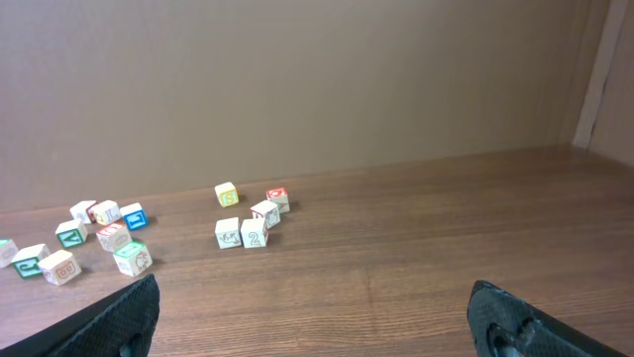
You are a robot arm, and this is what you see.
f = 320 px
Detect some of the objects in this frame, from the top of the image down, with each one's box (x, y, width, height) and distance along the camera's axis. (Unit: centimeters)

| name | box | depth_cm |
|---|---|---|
| white letter block | [215, 182, 24, 25] | 55.3 |
| white letter block | [266, 187, 24, 26] | 51.0 |
| white letter block | [92, 200, 30, 25] | 53.9 |
| white letter block | [251, 200, 29, 28] | 47.6 |
| white letter block | [69, 200, 28, 24] | 54.7 |
| blue letter block | [121, 203, 28, 28] | 51.9 |
| white letter block | [215, 217, 27, 32] | 43.9 |
| white letter block | [241, 218, 27, 30] | 43.4 |
| white letter block | [55, 219, 32, 29] | 49.2 |
| white letter block | [96, 222, 36, 31] | 46.8 |
| white letter block | [114, 242, 39, 35] | 40.9 |
| white letter block | [12, 244, 38, 36] | 42.8 |
| white letter block | [38, 250, 43, 36] | 41.1 |

